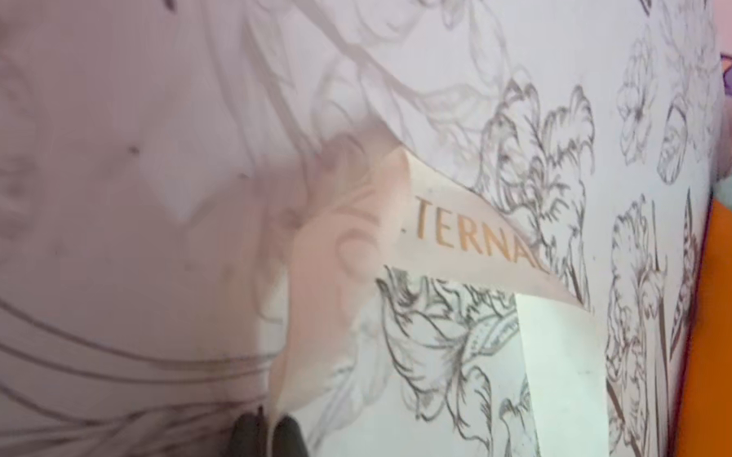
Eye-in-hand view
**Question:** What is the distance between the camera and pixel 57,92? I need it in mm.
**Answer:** 65 mm

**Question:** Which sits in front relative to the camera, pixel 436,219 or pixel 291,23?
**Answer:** pixel 291,23

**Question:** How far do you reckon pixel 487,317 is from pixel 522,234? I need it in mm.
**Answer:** 29 mm

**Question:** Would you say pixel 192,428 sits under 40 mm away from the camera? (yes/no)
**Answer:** no

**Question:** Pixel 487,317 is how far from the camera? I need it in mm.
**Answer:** 176 mm

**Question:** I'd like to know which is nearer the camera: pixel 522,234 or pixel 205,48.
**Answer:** pixel 205,48

